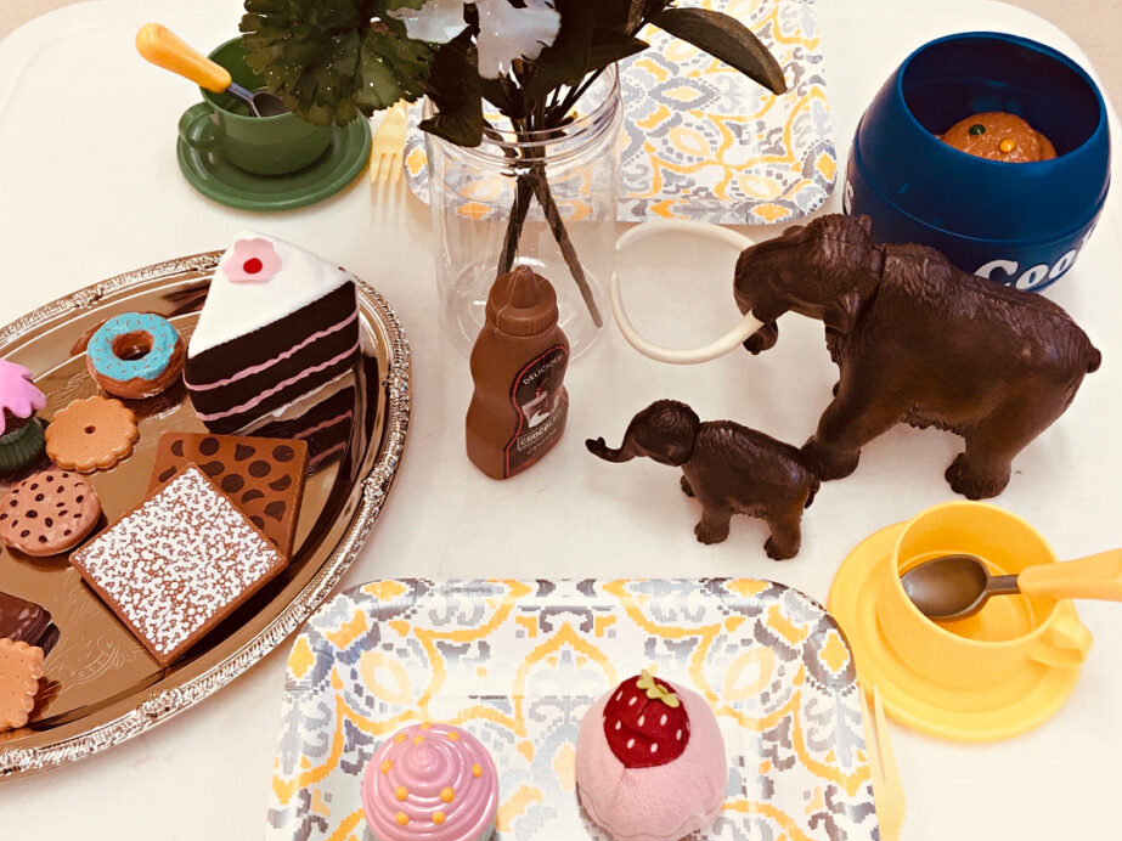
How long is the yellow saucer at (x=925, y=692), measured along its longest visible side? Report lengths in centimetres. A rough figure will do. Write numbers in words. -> Nine centimetres
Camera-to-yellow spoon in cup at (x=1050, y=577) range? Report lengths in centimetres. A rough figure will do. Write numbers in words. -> Seventy-two centimetres
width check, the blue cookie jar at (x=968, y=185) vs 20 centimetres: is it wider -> No
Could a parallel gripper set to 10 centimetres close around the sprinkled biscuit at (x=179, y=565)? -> Yes
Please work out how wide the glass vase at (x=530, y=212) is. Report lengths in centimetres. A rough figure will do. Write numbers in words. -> Nine centimetres
